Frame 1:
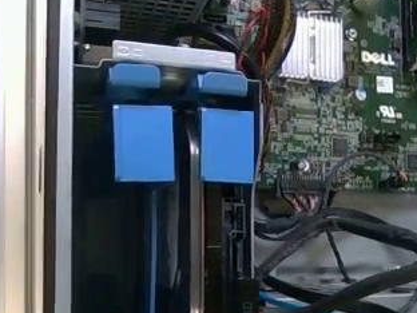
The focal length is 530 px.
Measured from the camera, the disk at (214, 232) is 189 mm away.
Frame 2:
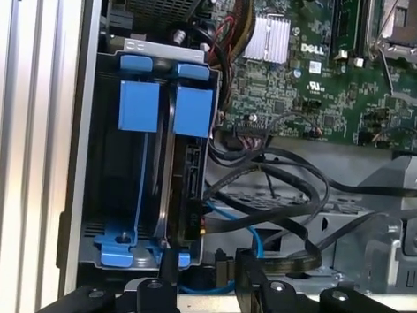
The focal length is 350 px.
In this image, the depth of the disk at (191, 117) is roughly 192 mm.
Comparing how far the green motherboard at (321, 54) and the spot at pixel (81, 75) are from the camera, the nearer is the spot at pixel (81, 75).
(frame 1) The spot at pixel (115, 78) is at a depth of 180 mm.
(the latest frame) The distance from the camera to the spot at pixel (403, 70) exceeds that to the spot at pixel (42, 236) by 79 mm.
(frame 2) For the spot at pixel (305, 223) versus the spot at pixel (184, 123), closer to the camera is the spot at pixel (184, 123).
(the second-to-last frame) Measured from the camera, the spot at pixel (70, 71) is 168 mm away.
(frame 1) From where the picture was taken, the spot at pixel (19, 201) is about 323 mm away.
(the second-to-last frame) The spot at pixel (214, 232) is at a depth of 189 mm.
